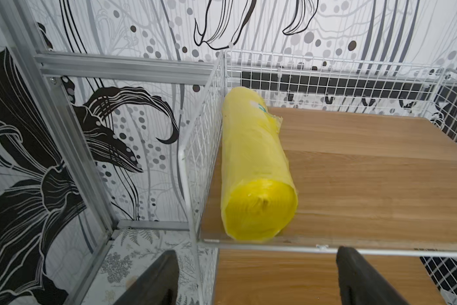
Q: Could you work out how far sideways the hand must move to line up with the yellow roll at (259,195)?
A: Should be 0.2 cm to the right.
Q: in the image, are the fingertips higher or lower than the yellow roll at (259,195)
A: The fingertips are lower in the image.
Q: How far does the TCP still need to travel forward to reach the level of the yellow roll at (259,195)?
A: Roughly 4.1 cm ahead of the tips.
